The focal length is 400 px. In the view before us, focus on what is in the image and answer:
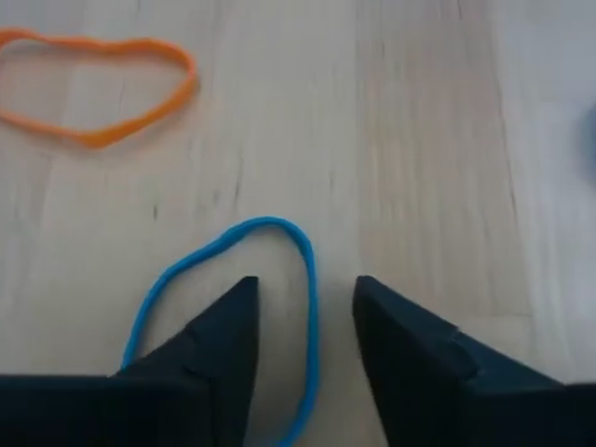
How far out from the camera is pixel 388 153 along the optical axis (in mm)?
111

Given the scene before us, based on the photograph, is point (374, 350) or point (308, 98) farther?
point (308, 98)

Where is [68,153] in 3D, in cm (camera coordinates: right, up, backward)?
(-6.3, 1.9, -10.6)

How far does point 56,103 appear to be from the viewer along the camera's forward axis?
0.11m

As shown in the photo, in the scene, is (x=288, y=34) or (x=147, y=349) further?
(x=288, y=34)

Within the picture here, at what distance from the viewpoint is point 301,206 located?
0.348 ft

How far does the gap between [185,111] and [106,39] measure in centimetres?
3.5

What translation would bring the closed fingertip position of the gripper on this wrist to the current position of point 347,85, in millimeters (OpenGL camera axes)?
(12, 60, -6)

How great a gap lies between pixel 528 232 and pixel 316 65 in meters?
0.07

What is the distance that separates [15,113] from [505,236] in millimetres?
138

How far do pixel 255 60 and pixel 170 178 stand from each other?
4.3 cm

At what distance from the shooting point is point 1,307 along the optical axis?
0.08 m

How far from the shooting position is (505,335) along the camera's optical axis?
0.10 m

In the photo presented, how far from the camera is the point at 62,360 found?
8.4 centimetres

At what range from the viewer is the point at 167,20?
11.8cm

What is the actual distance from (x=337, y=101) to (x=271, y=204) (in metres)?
0.04

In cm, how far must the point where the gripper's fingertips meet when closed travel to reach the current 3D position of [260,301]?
1.3

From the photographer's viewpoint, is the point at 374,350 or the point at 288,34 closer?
the point at 374,350

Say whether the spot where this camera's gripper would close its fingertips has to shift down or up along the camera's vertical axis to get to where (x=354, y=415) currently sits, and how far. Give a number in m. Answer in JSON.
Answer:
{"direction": "down", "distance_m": 0.028}

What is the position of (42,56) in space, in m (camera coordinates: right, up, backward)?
(-0.076, 0.050, -0.113)

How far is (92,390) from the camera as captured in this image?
0.110ft

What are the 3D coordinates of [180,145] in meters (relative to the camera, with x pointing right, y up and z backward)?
(-0.032, 0.021, -0.108)

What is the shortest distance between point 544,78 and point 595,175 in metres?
0.03

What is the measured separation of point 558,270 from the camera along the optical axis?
4.19 inches

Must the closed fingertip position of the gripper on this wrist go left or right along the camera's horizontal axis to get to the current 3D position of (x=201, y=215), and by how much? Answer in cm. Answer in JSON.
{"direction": "left", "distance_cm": 2.7}
